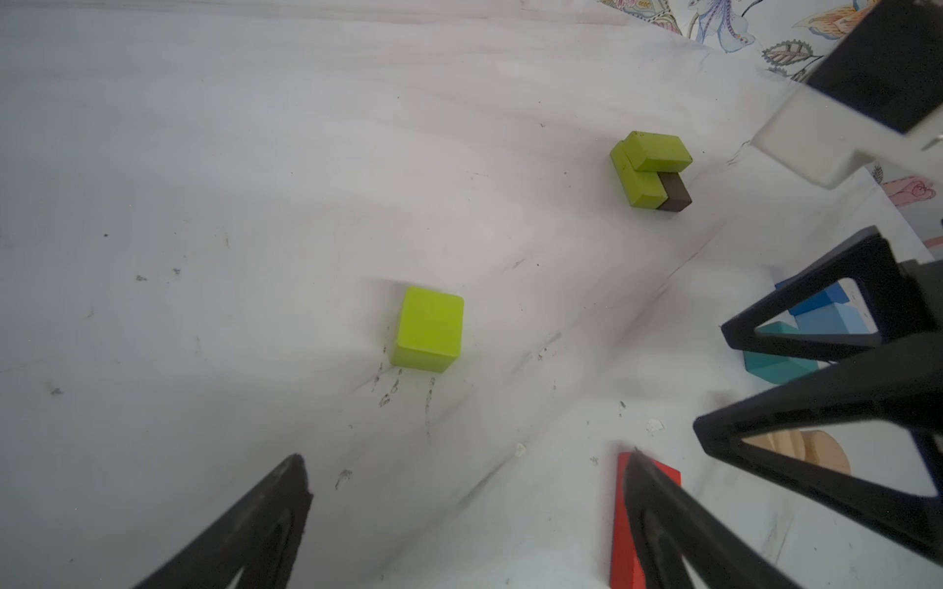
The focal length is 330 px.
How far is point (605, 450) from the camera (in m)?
0.191
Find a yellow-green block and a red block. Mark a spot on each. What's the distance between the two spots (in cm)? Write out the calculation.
Yellow-green block: at (427, 348), depth ≈ 15.2 cm
Red block: at (624, 557), depth ≈ 16.3 cm
Offset across the image ≈ 13.7 cm
Depth offset = 16.3 - 15.2 = 1.1 cm
Distance = √(offset across the image² + depth offset²) = √(13.7² + 1.1²) = 13.7 cm
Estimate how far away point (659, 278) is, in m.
0.266
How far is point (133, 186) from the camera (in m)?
0.170
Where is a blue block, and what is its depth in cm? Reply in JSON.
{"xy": [833, 317], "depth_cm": 27.6}
